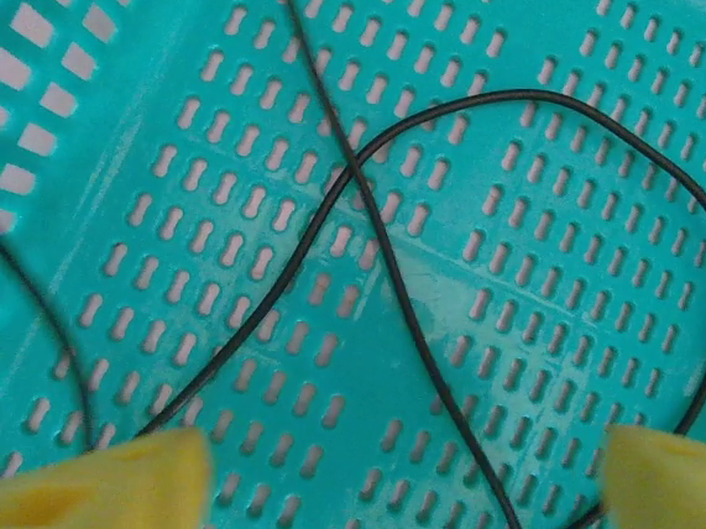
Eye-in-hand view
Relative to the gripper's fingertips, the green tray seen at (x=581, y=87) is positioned 6 centimetres right, 6 centimetres up and 9 centimetres forward.
